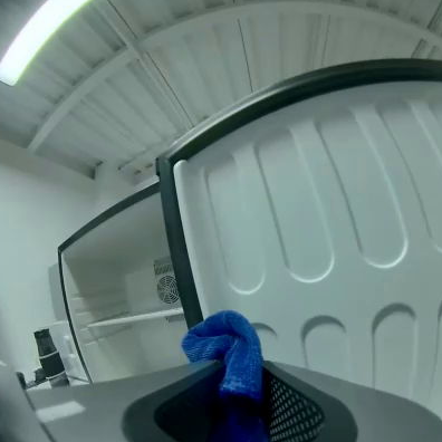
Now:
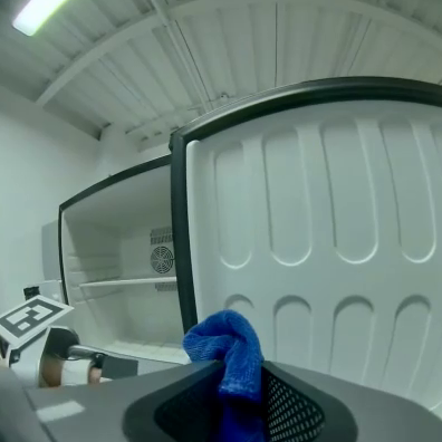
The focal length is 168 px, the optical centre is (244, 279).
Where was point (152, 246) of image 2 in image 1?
[157, 276]
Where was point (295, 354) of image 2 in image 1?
hidden
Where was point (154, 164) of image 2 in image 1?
[146, 193]
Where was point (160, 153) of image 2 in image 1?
[151, 182]
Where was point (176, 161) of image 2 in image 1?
[165, 185]
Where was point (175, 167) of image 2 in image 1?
[165, 192]
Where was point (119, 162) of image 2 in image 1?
[117, 198]
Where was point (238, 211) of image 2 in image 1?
[241, 229]
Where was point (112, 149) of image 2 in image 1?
[107, 186]
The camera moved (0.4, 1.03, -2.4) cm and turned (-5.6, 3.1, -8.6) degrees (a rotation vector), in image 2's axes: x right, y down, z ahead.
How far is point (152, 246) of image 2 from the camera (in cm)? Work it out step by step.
In image 1: (157, 276)
Lens distortion: too large to triangulate
Depth ~ 48.2 cm
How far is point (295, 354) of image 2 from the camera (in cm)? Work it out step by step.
In image 1: hidden, so can't triangulate
Depth ~ 17.0 cm
